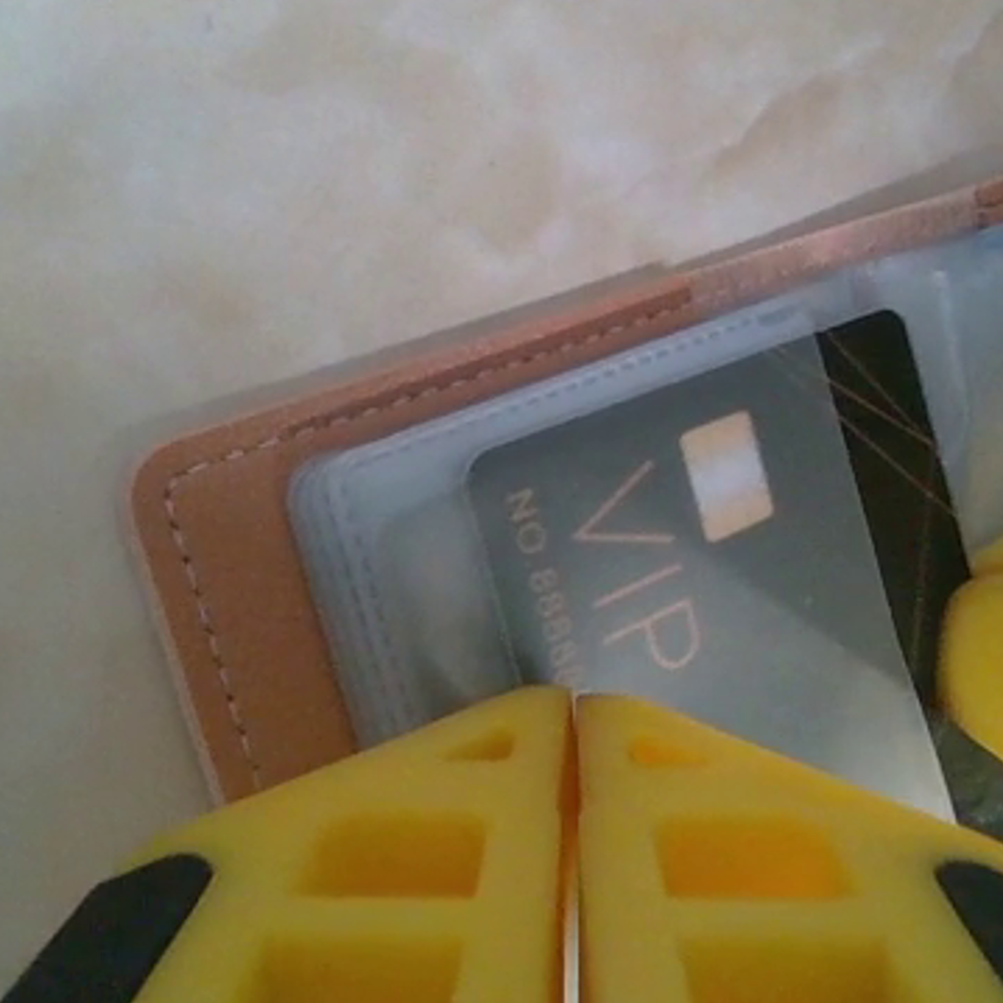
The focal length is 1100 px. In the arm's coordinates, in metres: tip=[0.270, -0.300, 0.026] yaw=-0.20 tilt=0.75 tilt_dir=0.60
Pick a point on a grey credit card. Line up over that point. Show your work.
Grey credit card: pixel (719, 560)
Going straight down, the gripper lands at: (497, 714)
Offset right in the image ≈ 0.020 m
Offset up in the image ≈ 0.014 m
Image right, in the arm's axes = (cos(yaw), sin(yaw)) = (cos(-0.20), sin(-0.20)) = (0.980, -0.199)
Image up, in the arm's axes = (-sin(yaw), cos(yaw)) = (0.199, 0.980)
Move = offset right × image right + offset up × image up = 0.020 × (0.980, -0.199) + 0.014 × (0.199, 0.980) = (0.022, 0.010) m
New position = tip + move = (0.270, -0.300) + (0.022, 0.010) = (0.292, -0.290) m
Distance to move = √(0.022² + 0.010²) = 0.024 m
Already lined up (within 0.02 m)? 0.024 ≥ 0.02, so no
